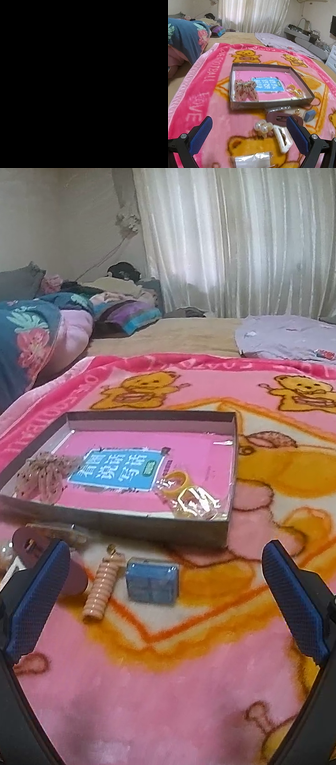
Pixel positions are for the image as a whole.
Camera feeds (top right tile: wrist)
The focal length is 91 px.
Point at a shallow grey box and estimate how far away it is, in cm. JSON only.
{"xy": [247, 105], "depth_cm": 24.3}
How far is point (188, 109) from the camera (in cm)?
23.5
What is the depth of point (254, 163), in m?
0.139
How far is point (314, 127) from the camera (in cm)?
22.0
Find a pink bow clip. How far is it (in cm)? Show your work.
Location: (245, 90)
Edges: (234, 91), (255, 90)
Span in the image = √((255 - 234)² + (91 - 90)²) = 21 px
Real span ≈ 6.5 cm
Distance from the camera = focal length · real span / span in the image = 91 · 6.5 / 21 = 28.2 cm
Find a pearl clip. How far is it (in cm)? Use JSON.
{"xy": [263, 128], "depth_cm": 19.0}
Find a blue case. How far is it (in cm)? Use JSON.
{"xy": [309, 115], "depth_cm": 22.4}
